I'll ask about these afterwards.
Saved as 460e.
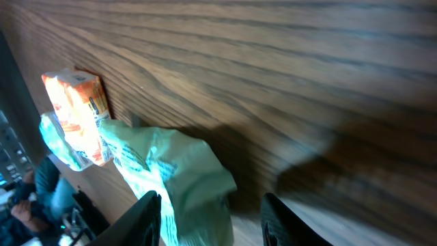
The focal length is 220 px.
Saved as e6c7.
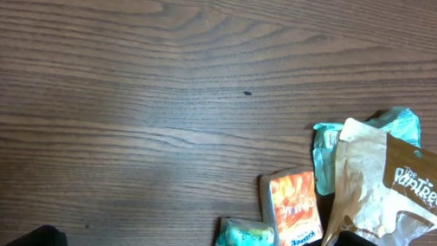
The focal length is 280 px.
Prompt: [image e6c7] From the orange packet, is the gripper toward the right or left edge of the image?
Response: left

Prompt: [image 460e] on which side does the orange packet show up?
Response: left

